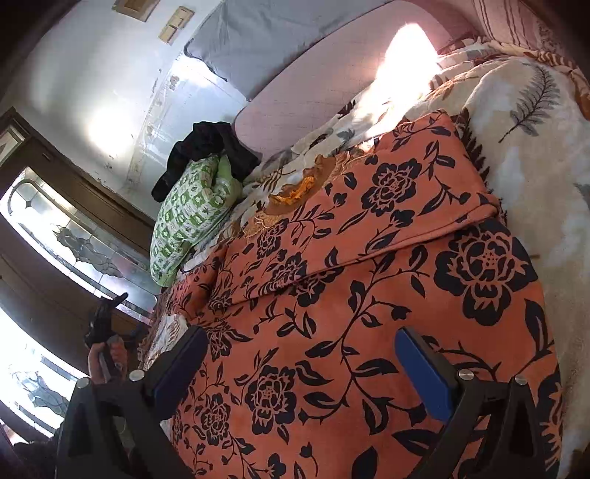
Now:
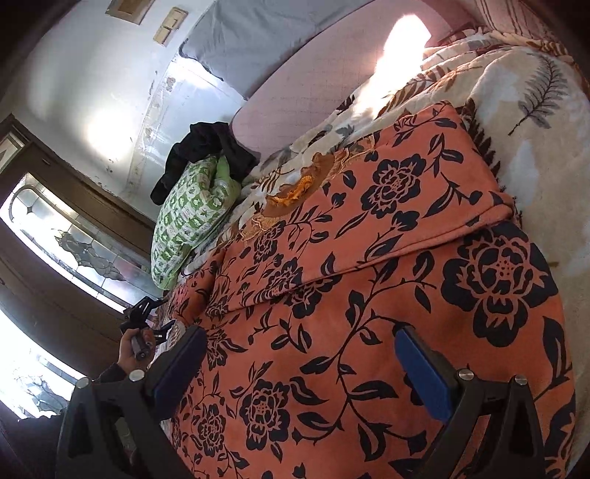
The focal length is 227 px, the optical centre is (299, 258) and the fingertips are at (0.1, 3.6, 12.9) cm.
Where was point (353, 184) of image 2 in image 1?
[354, 185]
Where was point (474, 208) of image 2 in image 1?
[463, 207]
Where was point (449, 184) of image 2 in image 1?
[442, 186]
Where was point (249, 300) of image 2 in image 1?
[253, 293]
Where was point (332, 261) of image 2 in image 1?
[335, 254]
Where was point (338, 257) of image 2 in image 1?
[340, 251]
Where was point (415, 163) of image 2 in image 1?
[411, 167]
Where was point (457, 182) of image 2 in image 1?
[448, 184]
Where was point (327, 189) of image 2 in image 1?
[329, 189]
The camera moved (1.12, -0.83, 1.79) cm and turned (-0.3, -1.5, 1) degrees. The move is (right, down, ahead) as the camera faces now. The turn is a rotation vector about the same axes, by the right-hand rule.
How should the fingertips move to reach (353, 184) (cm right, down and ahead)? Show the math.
In image 1: (354, 185)
Lens distortion: small
Corrected for the turn = (354, 185) rotated by (0.3, 1.5, -1) degrees = (359, 182)
Shift in x = 359 - 353 = 6 px, too small to triangulate
Depth by eye ~ 24.5 cm
Right of the camera ~ 6.2 cm
Down from the camera ~ -8.5 cm
From the fingertips = (right, down, depth) - fingertips = (6.2, -8.5, 24.5) - (0.1, 3.6, 12.9) = (6.1, -12.1, 11.6) cm
Between the fingers? no
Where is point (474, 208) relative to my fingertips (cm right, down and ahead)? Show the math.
In image 1: (463, 207)
Lens distortion: too large to triangulate
Depth by eye ~ 11.3 cm
Right of the camera ~ 11.4 cm
Down from the camera ~ -3.3 cm
From the fingertips = (right, down, depth) - fingertips = (11.4, -3.3, 11.3) - (0.1, 3.6, 12.9) = (11.3, -6.9, -1.6) cm
Between the fingers? no
